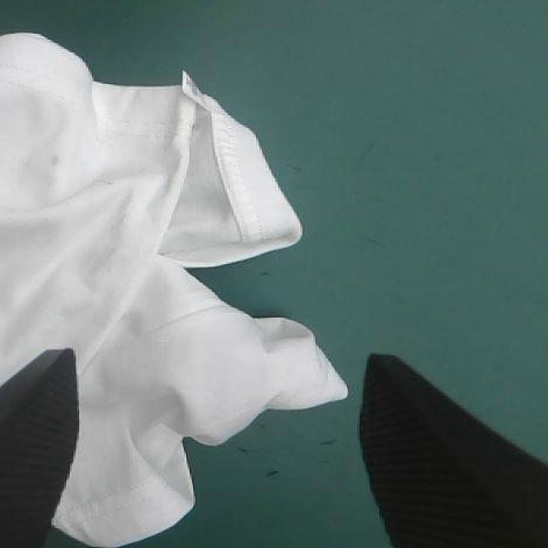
<question>How far forward of the tool tip is the cloth at (33, 204), along the tool axis?</question>
<answer>5.2 inches.</answer>
<question>Relative to the gripper, is the cloth at (33, 204) on the left? Reply YES or NO.</question>
<answer>YES.</answer>
